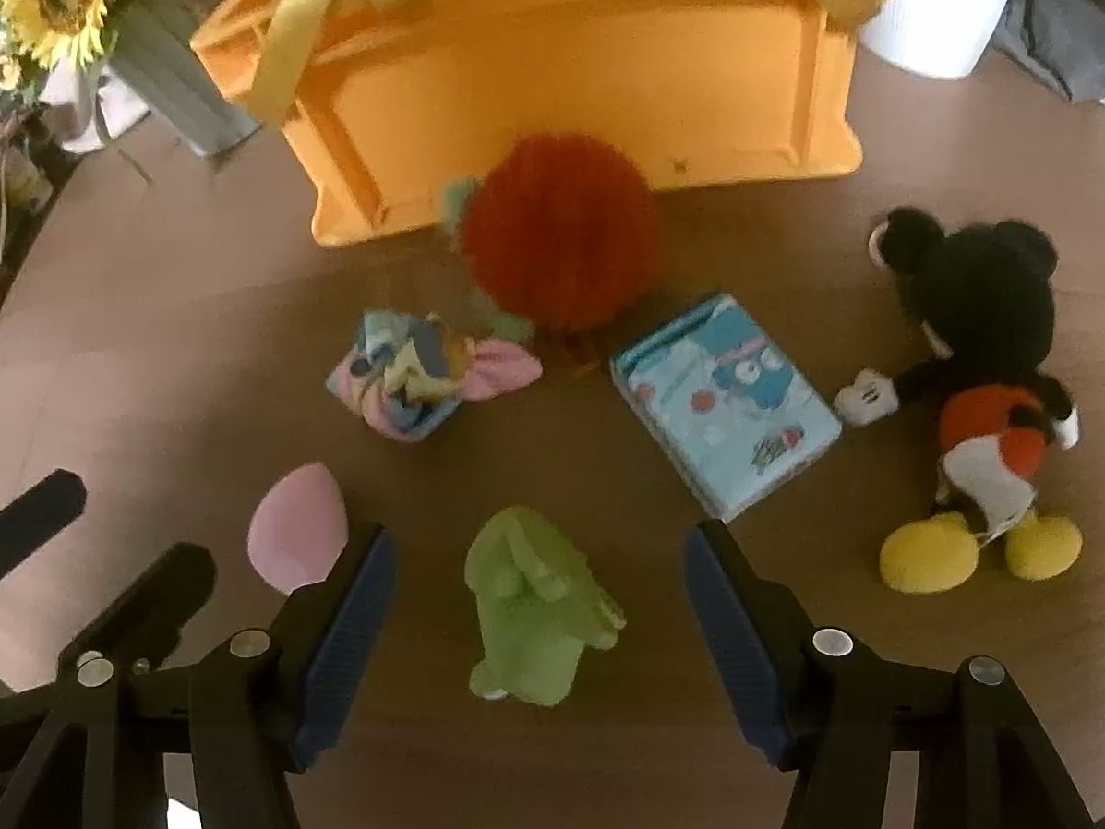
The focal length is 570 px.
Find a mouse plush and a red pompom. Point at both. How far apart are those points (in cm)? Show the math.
Mouse plush: at (982, 390), depth ≈ 14.8 cm
Red pompom: at (562, 229), depth ≈ 19.0 cm
Difference across the image ≈ 15.1 cm
Depth difference = 19.0 − 14.8 = 4.2 cm
Total distance = √(difference across the image² + depth difference²) = √(15.1² + 4.2²) = 15.7 cm
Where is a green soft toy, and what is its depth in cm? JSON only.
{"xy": [534, 606], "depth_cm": 14.7}
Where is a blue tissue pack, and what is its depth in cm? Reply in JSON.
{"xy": [725, 399], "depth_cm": 18.1}
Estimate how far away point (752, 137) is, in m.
0.240
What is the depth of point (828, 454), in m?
0.190
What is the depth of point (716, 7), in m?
0.177
